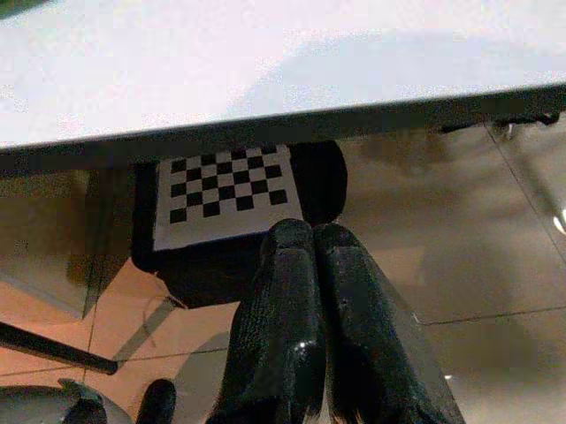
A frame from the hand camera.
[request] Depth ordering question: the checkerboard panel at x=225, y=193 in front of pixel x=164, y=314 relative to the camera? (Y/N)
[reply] Y
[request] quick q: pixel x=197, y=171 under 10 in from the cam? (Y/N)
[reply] N
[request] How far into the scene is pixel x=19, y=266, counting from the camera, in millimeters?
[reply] 645 mm
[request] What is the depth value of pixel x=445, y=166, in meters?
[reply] 0.948 m
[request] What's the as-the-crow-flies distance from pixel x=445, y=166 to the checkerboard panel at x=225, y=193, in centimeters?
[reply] 62.2 cm
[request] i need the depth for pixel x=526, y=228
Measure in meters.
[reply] 0.841 m
